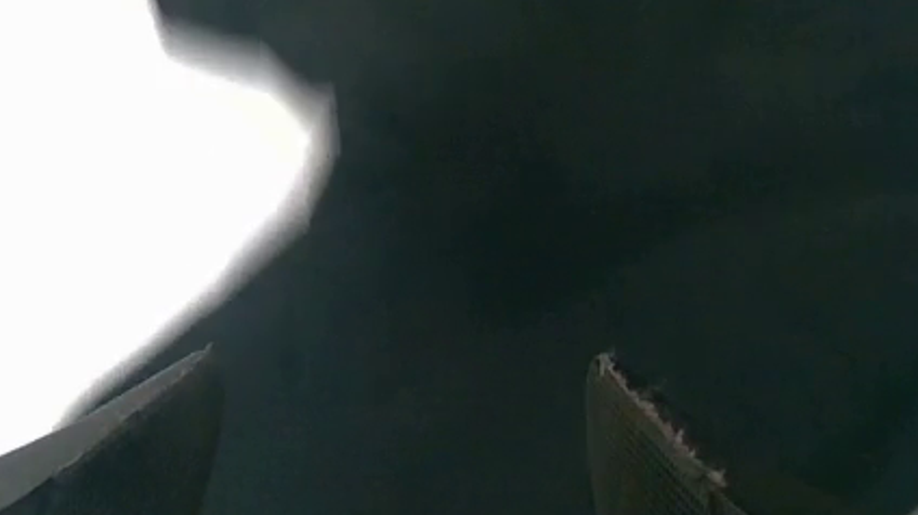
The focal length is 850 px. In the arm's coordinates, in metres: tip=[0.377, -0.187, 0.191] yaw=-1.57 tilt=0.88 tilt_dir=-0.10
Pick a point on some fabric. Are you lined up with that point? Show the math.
Fabric: at (719, 50)
Going straight down, the gripper lands at: (362, 312)
Gap right in the image: about 0.139 m
Gap up in the image: about 0.103 m
Image right, in the arm's axes = (cos(yaw), sin(yaw)) = (cos(-1.57), sin(-1.57)) = (0.001, -1.000)
Image up, in the arm's axes = (-sin(yaw), cos(yaw)) = (1.000, 0.001)
Move = gap right * image right + gap up * image up = 0.139 * (0.001, -1.000) + 0.103 * (1.000, 0.001) = (0.103, -0.139) m
New position = tip + move = (0.377, -0.187) + (0.103, -0.139) = (0.480, -0.326) m
Distance to move = sqrt(0.103^2 + (-0.139)^2) = 0.173 m
Lined up (within 0.02 m)? 0.173 >= 0.02, so no
